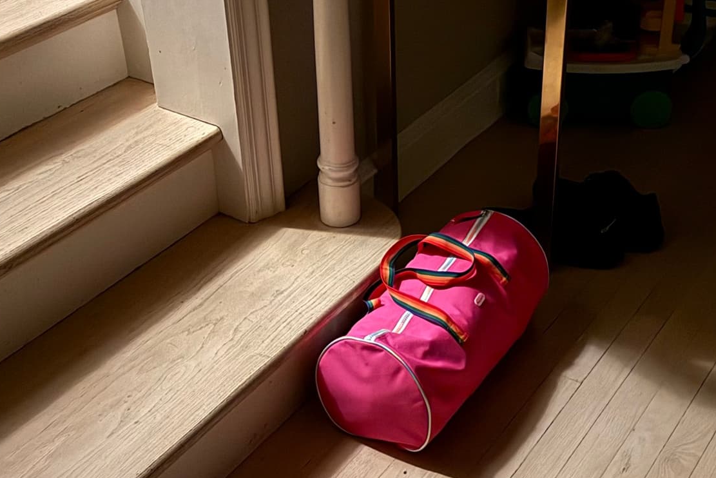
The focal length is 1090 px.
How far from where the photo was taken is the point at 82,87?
2070mm

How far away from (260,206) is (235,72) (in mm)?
281

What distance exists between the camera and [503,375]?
190 cm

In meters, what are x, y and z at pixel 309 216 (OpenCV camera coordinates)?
(-0.09, -0.04, 2.03)

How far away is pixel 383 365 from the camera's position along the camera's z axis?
1695 millimetres

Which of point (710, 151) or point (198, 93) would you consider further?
point (710, 151)

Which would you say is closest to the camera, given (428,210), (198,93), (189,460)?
(189,460)

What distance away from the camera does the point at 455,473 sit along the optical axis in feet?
5.64

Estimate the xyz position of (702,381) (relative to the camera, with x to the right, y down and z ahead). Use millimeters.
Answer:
(579, 238, 1870)

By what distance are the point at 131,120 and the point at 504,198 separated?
0.81 meters

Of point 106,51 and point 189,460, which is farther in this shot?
point 106,51

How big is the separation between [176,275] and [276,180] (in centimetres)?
26

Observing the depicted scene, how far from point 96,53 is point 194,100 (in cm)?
26

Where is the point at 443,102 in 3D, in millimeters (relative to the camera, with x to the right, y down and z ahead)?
(190, -303, 2408)

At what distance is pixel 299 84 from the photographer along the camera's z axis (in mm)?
2008

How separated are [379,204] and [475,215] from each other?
210mm

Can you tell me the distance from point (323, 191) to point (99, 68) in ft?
1.69

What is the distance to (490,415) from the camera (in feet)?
5.97

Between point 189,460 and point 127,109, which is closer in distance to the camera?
point 189,460

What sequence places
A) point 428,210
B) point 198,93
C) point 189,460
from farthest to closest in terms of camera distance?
1. point 428,210
2. point 198,93
3. point 189,460

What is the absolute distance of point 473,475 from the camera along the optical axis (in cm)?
171

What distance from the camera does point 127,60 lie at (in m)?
2.14

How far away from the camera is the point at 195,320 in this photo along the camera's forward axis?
5.88 ft
